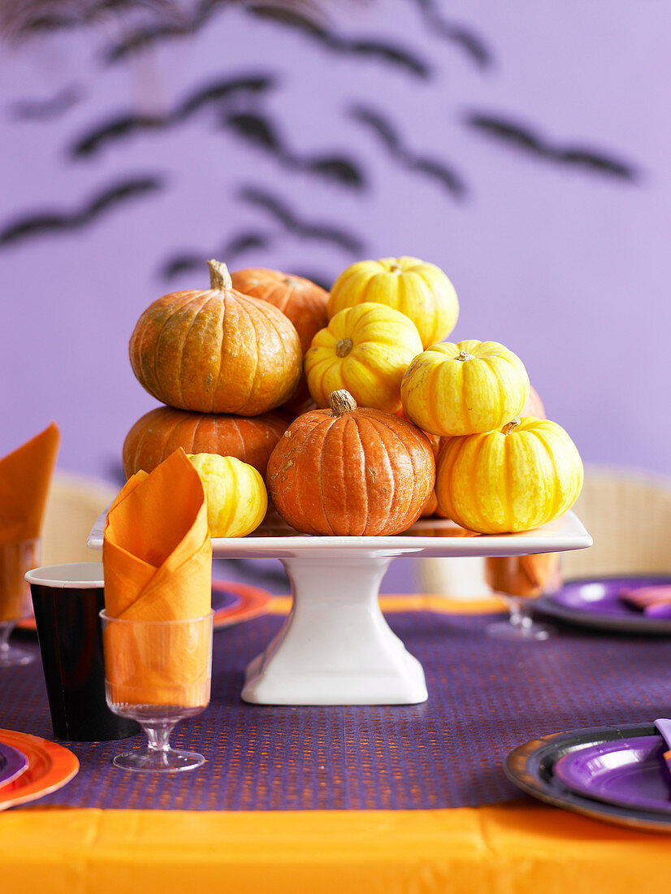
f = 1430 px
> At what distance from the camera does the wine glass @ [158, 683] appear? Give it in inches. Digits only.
32.3
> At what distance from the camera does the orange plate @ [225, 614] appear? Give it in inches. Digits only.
47.1
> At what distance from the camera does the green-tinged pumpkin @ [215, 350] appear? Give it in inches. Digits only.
39.4
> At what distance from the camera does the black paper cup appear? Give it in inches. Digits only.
35.2
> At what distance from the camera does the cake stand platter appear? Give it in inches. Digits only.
39.4
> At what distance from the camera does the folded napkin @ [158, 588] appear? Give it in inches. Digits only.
32.3
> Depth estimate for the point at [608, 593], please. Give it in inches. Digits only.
49.8
